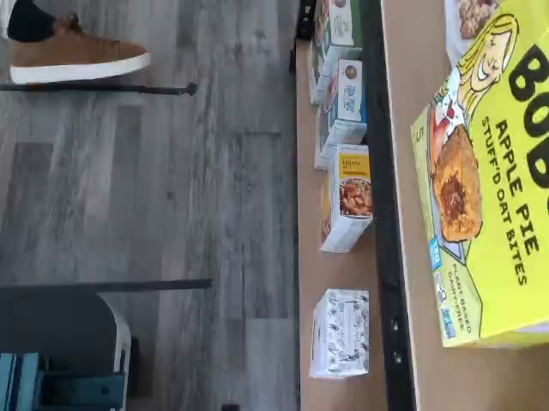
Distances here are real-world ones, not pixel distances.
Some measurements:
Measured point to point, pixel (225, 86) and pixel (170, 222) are 244 millimetres apart.
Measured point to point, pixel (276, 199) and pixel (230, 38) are 295 millimetres apart.
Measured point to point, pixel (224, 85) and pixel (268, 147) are 133 millimetres apart.
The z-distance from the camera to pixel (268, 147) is 814 millimetres.
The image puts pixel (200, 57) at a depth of 861 millimetres.
